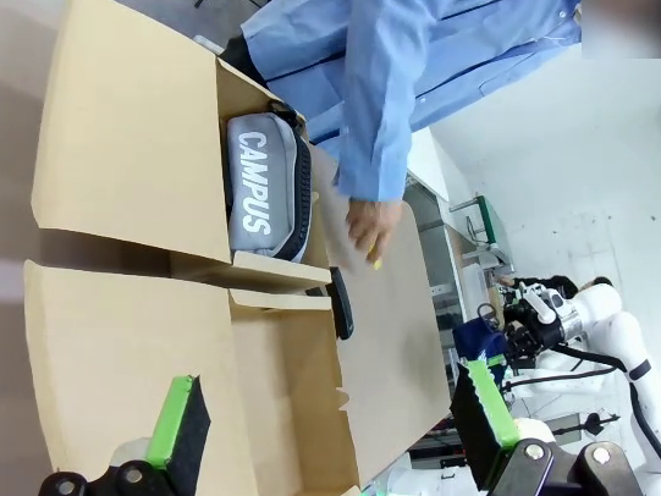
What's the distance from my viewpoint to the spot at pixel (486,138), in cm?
Depth: 313.3 centimeters.
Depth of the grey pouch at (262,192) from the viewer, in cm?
The camera is 45.2 centimeters from the grey pouch at (262,192).
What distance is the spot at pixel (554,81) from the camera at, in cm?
I'd estimate 255.7 centimeters.
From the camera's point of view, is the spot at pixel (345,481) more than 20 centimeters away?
Yep
